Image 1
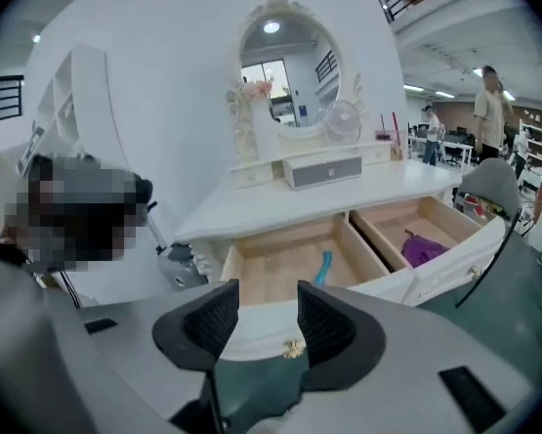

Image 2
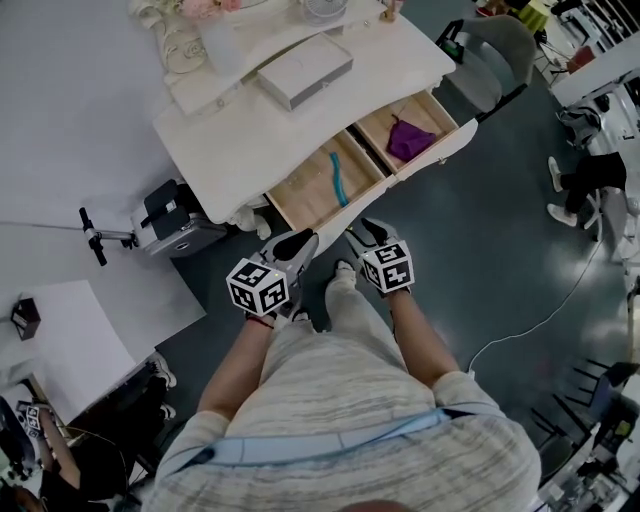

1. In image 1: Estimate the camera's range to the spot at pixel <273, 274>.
The spot at pixel <273, 274> appears at a camera distance of 0.38 m.
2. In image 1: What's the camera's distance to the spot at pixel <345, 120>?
The photo places the spot at pixel <345, 120> at a depth of 0.49 m.
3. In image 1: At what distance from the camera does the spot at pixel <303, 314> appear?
The distance from the camera to the spot at pixel <303, 314> is 0.10 m.
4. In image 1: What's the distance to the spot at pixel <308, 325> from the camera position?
The camera depth at the spot at pixel <308, 325> is 0.09 m.
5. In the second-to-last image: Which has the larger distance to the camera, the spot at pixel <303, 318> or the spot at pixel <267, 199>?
Given the spot at pixel <303, 318> and the spot at pixel <267, 199>, the farther one from the lens is the spot at pixel <267, 199>.
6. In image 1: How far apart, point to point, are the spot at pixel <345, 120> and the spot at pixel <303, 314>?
Between the spot at pixel <345, 120> and the spot at pixel <303, 314>, the distance is 0.66 m.
